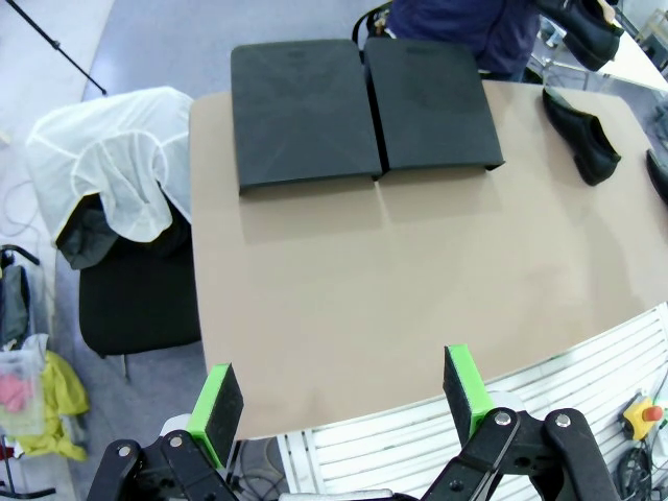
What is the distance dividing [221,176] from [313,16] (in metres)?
2.123

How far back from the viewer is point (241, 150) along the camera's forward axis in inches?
20.89

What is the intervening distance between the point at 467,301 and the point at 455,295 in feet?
0.069

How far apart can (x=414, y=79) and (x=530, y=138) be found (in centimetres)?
31.2

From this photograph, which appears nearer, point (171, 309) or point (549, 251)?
point (549, 251)

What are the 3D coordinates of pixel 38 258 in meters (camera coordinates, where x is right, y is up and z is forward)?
(-1.414, -0.006, 1.405)

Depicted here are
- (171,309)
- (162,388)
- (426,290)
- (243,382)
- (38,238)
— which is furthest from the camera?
(38,238)

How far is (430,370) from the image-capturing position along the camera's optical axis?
1.725 ft

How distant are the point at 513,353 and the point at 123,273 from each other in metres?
1.043

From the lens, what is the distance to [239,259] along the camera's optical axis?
0.551m

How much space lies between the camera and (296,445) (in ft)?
1.954

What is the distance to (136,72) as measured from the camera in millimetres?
1865

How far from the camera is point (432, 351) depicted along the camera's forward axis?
0.536 metres

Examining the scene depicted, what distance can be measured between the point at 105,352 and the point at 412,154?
0.976 meters

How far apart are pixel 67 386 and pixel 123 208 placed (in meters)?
0.726

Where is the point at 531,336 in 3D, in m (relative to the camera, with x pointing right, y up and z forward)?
(0.321, -0.131, 0.560)

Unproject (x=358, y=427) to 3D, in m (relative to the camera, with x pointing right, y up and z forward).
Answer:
(0.038, -0.297, 0.616)

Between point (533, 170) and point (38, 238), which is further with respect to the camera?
point (38, 238)

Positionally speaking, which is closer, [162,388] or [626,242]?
[626,242]

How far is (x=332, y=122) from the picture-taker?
55.4cm

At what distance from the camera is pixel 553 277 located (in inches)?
23.69

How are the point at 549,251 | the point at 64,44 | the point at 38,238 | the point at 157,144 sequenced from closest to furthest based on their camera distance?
the point at 549,251
the point at 157,144
the point at 38,238
the point at 64,44

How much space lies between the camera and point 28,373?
1029mm
